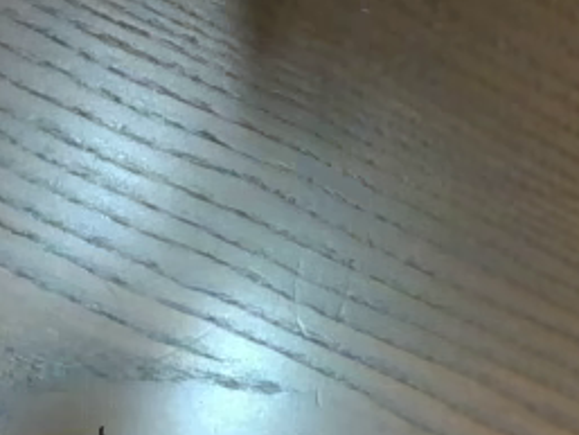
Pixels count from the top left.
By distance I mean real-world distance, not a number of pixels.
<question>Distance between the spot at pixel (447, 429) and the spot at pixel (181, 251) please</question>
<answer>Somewhere around 86 mm.</answer>
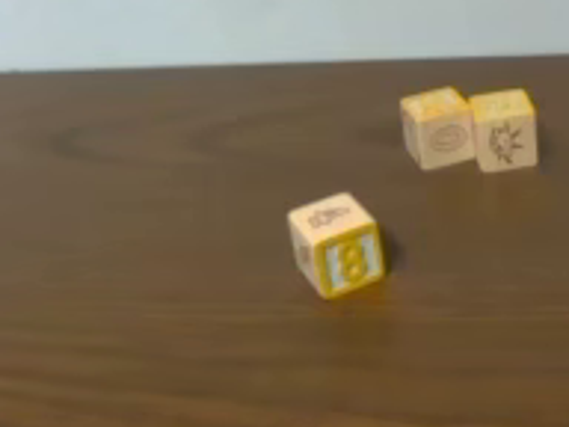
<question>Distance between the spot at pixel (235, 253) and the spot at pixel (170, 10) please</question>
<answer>Somewhere around 248 mm.</answer>
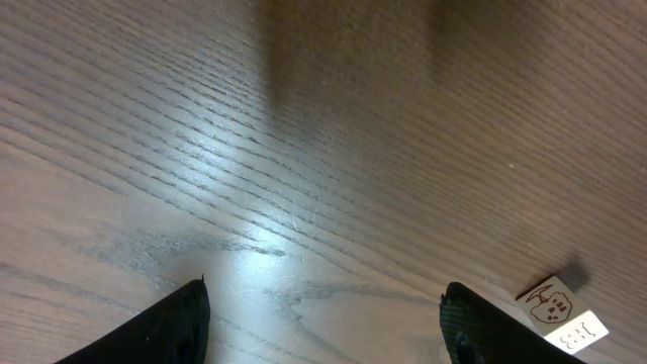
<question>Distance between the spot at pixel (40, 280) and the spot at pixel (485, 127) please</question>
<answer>Somewhere around 254 mm.</answer>
